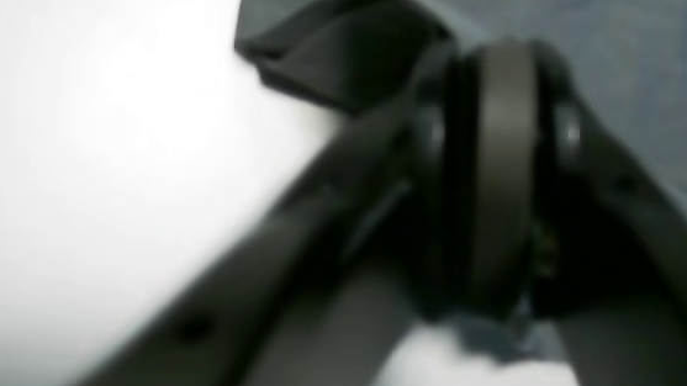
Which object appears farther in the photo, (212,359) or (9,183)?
(9,183)

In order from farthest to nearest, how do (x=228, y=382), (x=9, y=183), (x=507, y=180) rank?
(x=9, y=183), (x=507, y=180), (x=228, y=382)

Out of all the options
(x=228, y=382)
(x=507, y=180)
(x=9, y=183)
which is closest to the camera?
(x=228, y=382)

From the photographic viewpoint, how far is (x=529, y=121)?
0.308 feet

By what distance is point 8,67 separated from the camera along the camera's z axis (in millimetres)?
161

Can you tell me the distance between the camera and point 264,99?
0.566 ft

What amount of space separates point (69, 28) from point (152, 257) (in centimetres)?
5.5

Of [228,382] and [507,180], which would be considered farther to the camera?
[507,180]

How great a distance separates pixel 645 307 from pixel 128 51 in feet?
0.44

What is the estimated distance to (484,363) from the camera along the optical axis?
0.629 feet

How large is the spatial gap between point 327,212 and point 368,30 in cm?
8.1

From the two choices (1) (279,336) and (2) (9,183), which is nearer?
(1) (279,336)

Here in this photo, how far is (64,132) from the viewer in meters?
0.16

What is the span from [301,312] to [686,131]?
183 millimetres

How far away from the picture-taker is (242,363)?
2.53 inches

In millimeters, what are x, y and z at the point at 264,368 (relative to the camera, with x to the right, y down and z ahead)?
(-7, 16, 66)

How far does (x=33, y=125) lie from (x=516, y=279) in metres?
0.11

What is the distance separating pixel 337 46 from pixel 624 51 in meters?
0.10

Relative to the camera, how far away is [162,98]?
16.9 centimetres

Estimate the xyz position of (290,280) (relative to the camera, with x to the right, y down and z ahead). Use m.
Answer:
(-0.005, 0.009, 0.073)

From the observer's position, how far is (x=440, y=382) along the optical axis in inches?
7.41

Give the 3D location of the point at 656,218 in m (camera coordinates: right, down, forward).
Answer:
(0.036, 0.003, 0.074)

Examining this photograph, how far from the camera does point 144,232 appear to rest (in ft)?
0.54
